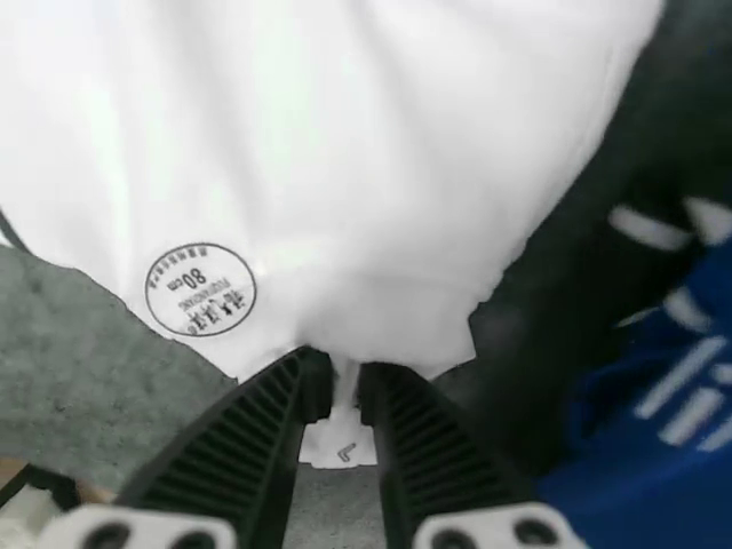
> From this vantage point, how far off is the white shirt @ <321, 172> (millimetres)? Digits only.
118
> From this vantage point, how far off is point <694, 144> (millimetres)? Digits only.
115
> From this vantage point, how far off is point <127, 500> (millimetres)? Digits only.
79
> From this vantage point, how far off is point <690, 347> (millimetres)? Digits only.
90
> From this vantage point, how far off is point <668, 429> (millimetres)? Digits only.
89
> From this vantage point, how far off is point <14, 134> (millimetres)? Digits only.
120
